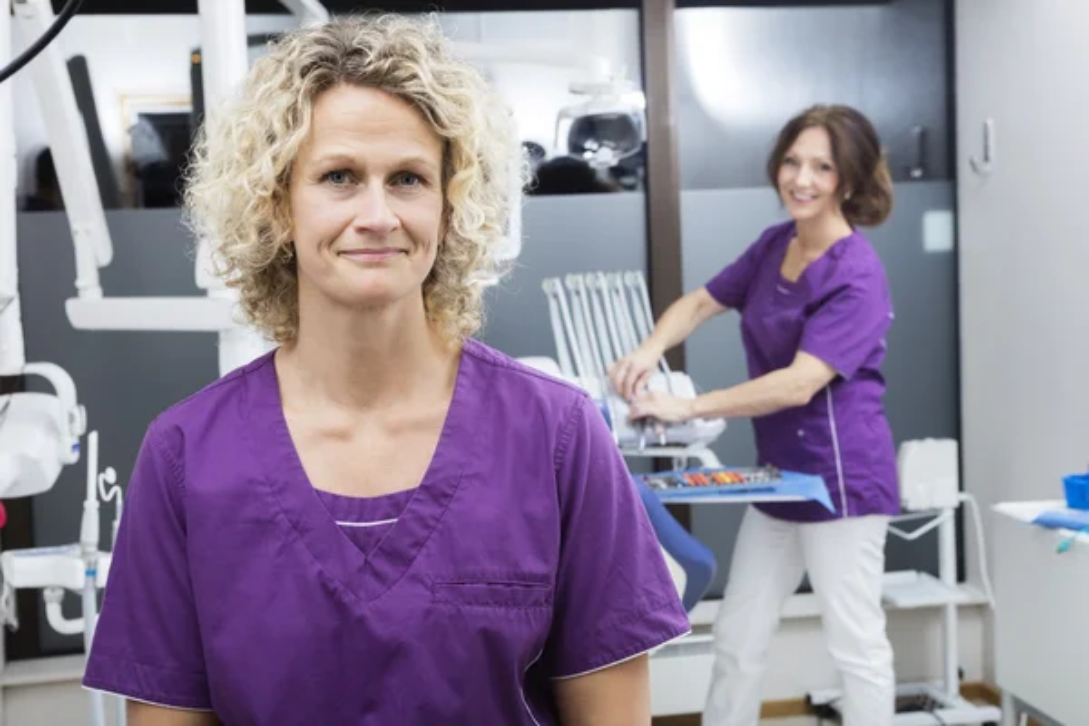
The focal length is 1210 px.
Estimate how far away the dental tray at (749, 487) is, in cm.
206.2
